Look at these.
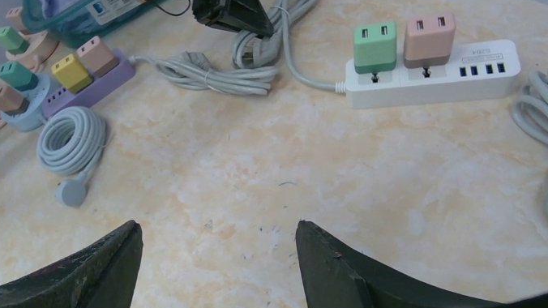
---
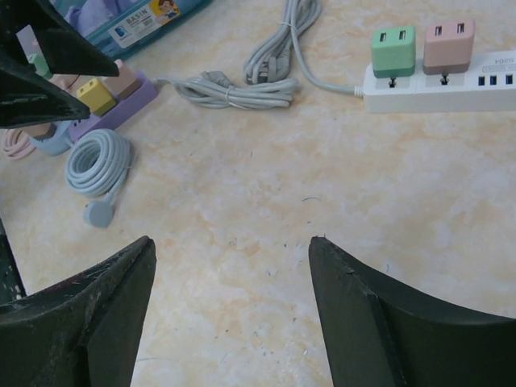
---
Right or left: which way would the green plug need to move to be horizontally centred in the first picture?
left
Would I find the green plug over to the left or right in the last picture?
right
